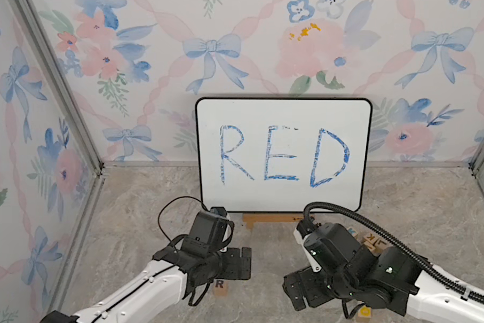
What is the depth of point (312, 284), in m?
0.687
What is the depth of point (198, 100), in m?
0.934
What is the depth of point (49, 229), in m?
0.999
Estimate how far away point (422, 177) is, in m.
1.214
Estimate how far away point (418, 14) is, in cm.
92.0
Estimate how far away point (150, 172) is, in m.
1.219
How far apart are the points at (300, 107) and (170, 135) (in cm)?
44.1
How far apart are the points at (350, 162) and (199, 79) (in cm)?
45.1
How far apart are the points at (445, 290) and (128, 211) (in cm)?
87.5
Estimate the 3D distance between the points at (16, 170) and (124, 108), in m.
0.347
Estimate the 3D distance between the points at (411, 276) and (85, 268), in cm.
81.7
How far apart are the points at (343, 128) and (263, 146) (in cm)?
19.9
